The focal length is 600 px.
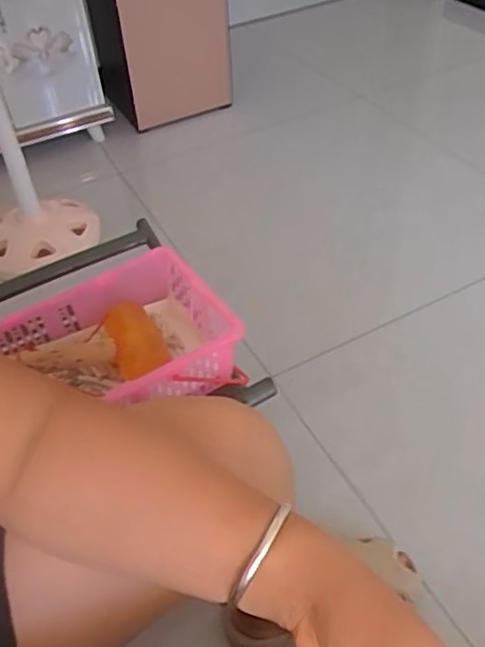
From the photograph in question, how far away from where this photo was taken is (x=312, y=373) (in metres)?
1.083

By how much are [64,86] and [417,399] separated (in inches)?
45.37

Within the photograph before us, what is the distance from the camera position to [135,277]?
31.77 inches

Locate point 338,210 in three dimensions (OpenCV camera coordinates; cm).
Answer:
(23.6, -27.9, 147.7)

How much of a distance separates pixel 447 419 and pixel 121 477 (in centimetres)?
78.2

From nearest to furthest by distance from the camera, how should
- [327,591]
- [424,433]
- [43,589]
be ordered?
[327,591], [43,589], [424,433]

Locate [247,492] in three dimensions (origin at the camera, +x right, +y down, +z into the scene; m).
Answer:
(0.003, 0.101, 0.372)

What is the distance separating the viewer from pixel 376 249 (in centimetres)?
135.7

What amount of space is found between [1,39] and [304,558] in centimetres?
142.9

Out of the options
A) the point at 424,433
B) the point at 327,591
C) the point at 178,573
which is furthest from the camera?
the point at 424,433

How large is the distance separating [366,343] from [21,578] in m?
0.819

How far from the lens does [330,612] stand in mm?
316

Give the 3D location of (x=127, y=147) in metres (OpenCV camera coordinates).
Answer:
(-0.325, -0.498, 1.664)

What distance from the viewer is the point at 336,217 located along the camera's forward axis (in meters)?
1.459

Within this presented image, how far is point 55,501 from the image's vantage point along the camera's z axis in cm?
37.1

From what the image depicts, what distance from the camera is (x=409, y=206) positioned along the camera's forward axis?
141.6 cm

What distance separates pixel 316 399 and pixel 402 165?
766 millimetres

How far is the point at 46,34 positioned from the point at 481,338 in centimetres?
120.2

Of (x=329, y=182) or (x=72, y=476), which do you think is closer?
(x=72, y=476)

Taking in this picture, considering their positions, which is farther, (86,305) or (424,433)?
(424,433)

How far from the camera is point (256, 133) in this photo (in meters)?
1.671

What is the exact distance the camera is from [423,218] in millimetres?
1396

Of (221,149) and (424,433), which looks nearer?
(424,433)
